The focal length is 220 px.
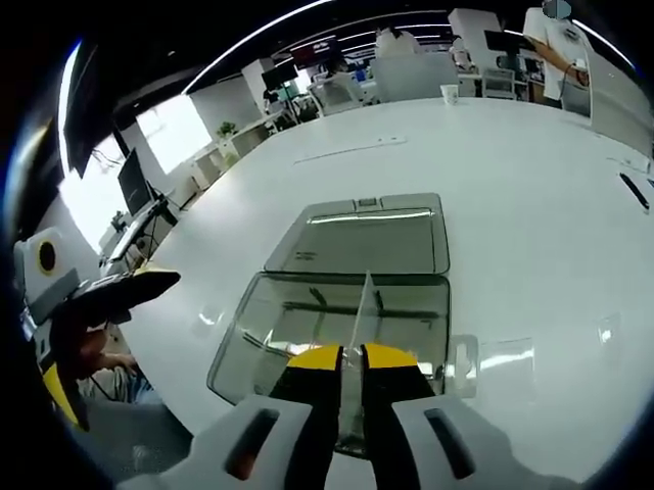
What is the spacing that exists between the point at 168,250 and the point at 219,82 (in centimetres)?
608.1

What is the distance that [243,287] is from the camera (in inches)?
9.90

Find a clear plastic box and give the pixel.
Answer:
[307, 337]

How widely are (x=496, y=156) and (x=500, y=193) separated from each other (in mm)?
125

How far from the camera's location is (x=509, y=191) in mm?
221

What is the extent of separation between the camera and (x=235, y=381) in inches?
5.52

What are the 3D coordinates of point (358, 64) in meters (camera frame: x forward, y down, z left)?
(3.833, -4.459, -0.346)

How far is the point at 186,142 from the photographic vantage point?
340.6 cm

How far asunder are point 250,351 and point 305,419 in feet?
0.483

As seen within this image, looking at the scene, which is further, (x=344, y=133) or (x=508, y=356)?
(x=344, y=133)

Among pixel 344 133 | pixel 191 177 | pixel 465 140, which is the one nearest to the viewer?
pixel 465 140

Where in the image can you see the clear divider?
(363, 306)

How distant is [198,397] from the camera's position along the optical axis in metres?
0.151

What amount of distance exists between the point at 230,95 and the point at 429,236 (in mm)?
6429

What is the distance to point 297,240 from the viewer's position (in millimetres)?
232

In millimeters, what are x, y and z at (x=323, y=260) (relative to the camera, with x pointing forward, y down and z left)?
(201, 13, 19)

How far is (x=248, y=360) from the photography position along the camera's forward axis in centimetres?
16.2

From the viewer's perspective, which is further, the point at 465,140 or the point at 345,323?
the point at 465,140

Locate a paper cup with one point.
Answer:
(446, 98)

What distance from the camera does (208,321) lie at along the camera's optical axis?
0.227 meters
